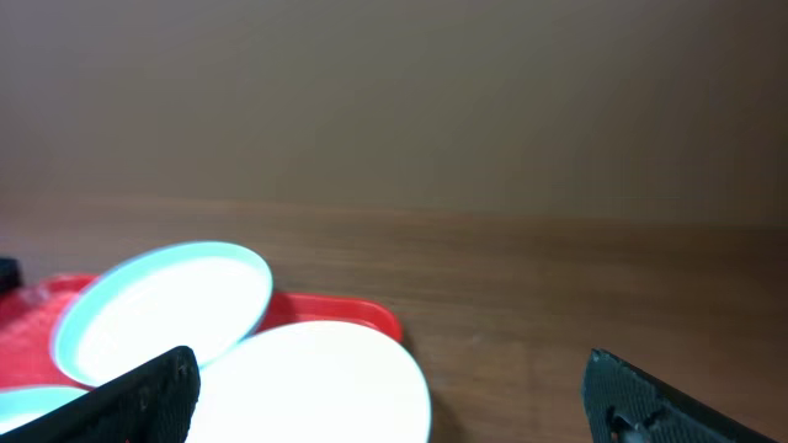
**Question:** left or right of the jaws: the red tray at <28, 368>
**Answer:** Left.

**Question:** In the gripper's frame of reference, is the red tray at <28, 368> up or down from the jaws' axis, and how much? In centimetres, please.
**Answer:** Down by 18.4 cm.

**Question:** How far ahead along the tool axis is the red tray at <28, 368> from the TCP? In centimetres, please.
**Answer:** 18.0 cm.

